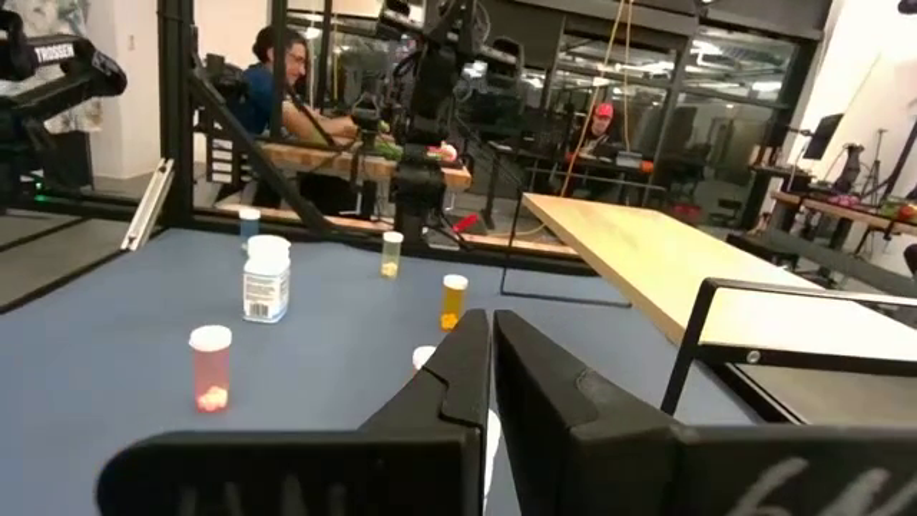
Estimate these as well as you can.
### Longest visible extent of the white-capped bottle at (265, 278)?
0.091 m.

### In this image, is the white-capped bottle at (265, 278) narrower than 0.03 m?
No.

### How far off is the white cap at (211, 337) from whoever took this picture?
0.338 m.

